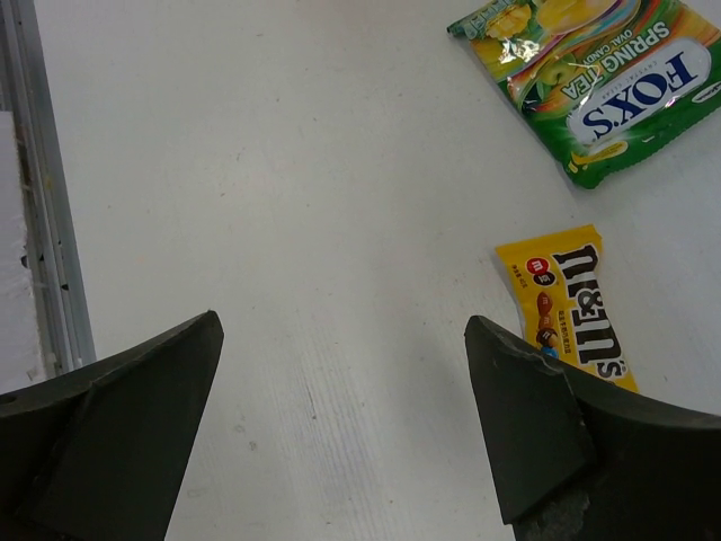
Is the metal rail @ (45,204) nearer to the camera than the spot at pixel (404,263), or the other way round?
The spot at pixel (404,263).

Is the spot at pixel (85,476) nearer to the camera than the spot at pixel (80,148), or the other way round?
The spot at pixel (85,476).

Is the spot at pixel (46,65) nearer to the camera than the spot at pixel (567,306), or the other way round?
The spot at pixel (567,306).

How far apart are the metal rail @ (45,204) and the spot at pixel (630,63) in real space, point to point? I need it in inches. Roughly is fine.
Approximately 18 in.

